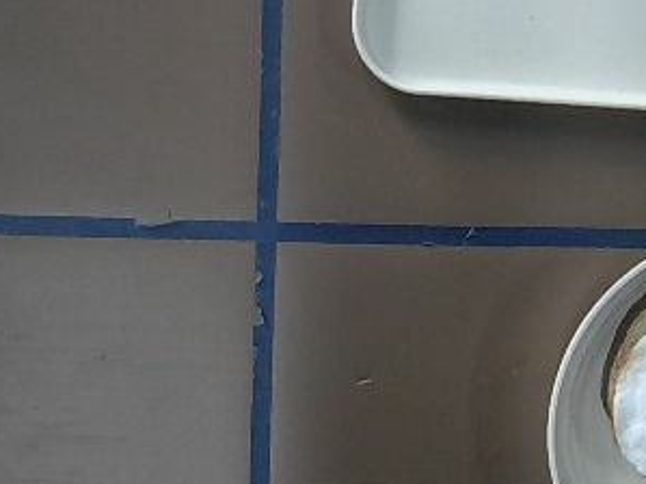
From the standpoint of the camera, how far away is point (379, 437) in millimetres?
501

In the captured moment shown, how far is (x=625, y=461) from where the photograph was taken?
503mm

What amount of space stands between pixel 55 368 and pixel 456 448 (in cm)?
20.5

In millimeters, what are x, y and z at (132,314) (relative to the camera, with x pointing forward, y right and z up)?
(494, -94, -36)

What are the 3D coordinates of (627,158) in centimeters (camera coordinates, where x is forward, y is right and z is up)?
(49.9, 15.1, 4.1)

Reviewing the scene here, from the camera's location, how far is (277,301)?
49.6cm

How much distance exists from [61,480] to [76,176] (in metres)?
0.152

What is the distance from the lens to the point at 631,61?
49.4cm

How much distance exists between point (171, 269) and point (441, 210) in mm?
136

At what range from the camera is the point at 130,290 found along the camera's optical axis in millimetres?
493

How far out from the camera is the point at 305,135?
1.617ft

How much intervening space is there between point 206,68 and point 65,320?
14.2 cm

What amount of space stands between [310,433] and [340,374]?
1.31 inches

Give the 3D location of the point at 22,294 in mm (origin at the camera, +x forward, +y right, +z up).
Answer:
(492, -148, -26)

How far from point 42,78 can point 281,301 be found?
0.520 ft

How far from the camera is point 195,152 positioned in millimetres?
492

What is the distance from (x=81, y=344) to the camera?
0.494 meters

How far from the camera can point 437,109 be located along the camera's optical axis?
49.5 centimetres
